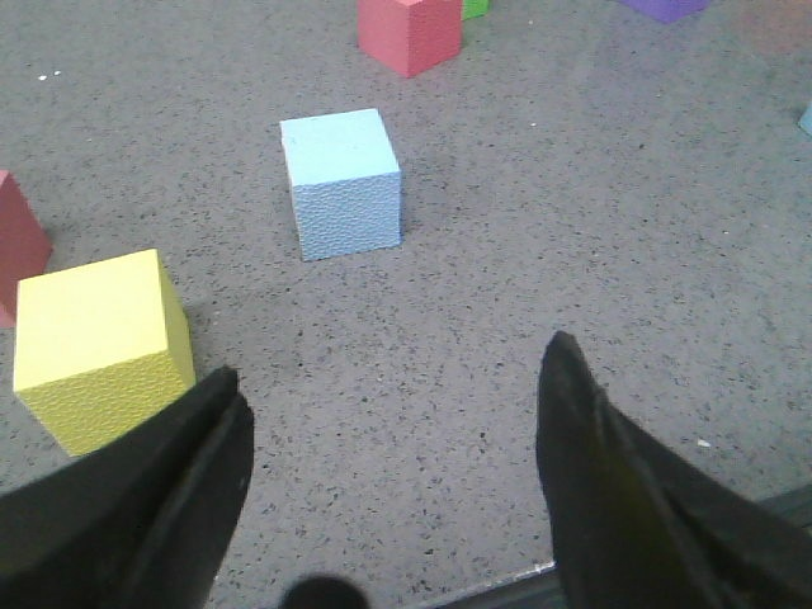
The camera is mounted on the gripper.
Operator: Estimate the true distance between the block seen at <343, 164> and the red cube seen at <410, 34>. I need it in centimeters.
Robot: 18.7
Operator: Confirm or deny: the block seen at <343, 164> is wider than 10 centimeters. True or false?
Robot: False.
